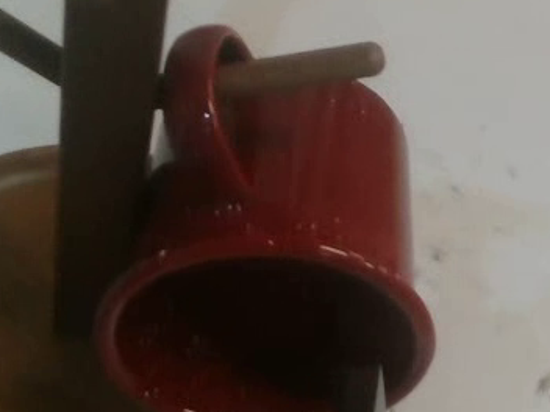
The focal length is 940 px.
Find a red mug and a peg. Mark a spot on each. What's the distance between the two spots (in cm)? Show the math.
Red mug: pixel (283, 239), depth ~ 25.4 cm
Peg: pixel (307, 67), depth ~ 25.4 cm
Gap across the image ~ 4.7 cm
Depth gap = 25.4 - 25.4 = 0.0 cm
Total distance = sqrt(gap across the image**2 + depth gap**2) = sqrt(4.7**2 + 0.0**2) = 4.7 cm
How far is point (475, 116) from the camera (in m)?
0.511
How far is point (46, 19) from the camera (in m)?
0.449
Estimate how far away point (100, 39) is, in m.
0.233
